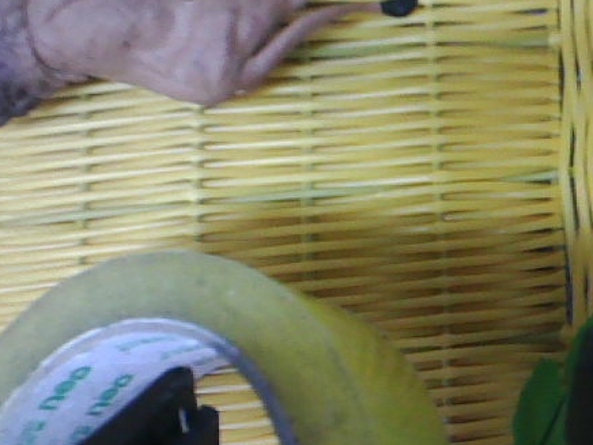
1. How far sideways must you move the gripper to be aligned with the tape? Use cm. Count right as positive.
-0.7
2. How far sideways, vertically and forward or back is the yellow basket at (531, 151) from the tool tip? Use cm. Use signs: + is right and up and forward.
(+4.4, +2.1, +10.1)
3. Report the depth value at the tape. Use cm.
12.0
